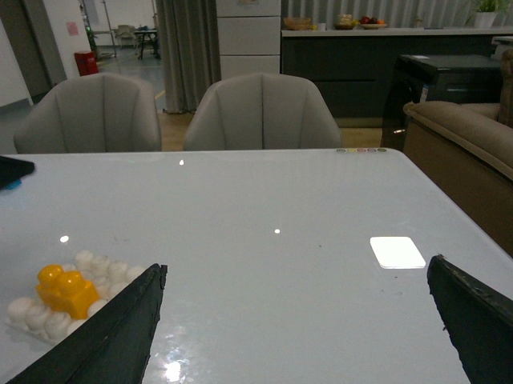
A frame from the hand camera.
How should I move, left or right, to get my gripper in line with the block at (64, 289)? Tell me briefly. Left, that's it.
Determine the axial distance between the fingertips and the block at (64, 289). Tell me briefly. 182 millimetres forward.
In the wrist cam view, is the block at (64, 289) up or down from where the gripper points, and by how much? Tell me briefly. The block at (64, 289) is 203 millimetres down.
